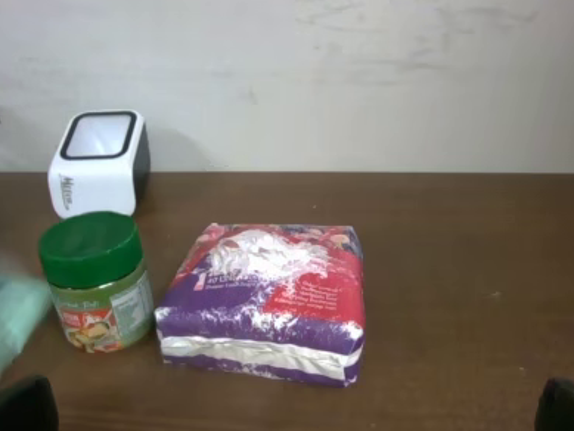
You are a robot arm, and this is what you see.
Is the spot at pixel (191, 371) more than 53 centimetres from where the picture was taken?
No.
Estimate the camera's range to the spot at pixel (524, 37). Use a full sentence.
The estimated depth of the spot at pixel (524, 37) from the camera is 53.8 centimetres.
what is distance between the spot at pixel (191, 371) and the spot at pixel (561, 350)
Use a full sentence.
The distance separating the spot at pixel (191, 371) and the spot at pixel (561, 350) is roughly 26.2 centimetres.
